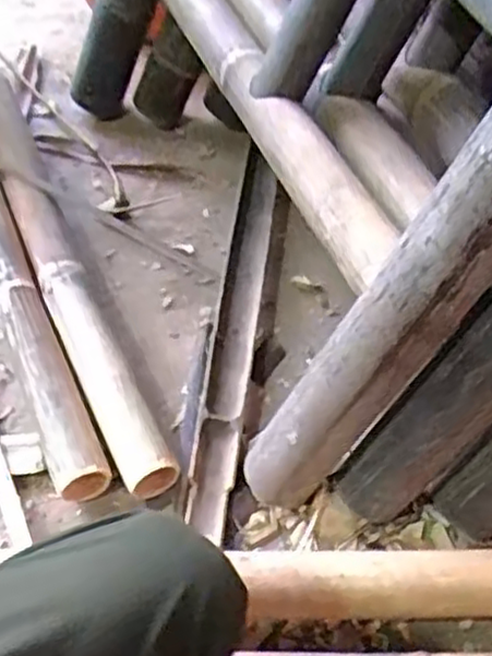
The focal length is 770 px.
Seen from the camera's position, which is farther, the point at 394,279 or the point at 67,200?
the point at 67,200

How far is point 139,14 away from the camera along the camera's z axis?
102.3 cm

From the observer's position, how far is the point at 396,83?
76.1cm

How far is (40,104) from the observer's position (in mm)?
1046

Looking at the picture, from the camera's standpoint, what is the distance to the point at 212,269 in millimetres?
898

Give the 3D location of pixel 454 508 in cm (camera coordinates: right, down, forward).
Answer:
(18.8, 16.2, 67.9)

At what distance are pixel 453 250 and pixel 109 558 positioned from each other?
11.83 inches

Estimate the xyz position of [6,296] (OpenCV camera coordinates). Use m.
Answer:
(-0.251, -0.032, 0.832)

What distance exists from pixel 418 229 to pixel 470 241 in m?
0.044

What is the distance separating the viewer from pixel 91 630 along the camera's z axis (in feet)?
1.328

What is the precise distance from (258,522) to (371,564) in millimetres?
132

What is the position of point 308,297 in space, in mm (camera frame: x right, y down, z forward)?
(72, -34, 886)

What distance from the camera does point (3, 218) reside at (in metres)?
0.896

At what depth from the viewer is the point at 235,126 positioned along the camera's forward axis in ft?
3.431

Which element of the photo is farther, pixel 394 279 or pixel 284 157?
pixel 284 157

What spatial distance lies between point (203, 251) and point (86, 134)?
0.242 meters

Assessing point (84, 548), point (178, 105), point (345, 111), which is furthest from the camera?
point (178, 105)

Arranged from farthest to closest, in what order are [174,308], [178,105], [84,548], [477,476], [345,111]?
1. [178,105]
2. [174,308]
3. [345,111]
4. [477,476]
5. [84,548]

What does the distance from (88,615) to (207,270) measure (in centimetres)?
54.1

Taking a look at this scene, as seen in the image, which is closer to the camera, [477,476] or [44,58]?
[477,476]

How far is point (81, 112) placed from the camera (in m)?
1.043

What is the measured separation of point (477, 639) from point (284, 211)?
0.544 m

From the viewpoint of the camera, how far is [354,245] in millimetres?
618
